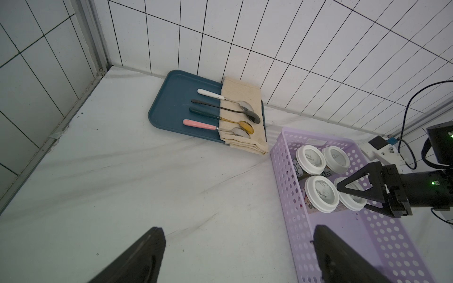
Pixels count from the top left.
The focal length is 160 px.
Q: I need the distance from the fingertips to the yogurt cup located at (309, 162). In centimeters, please.
A: 30.8 cm
Q: Measured only along the gripper's pointing direction, how far away from the fingertips is the dark blue tray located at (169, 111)? In centimeters, please.
A: 33.8 cm
Q: left or right to line up w/ the dark blue tray?
A: Left
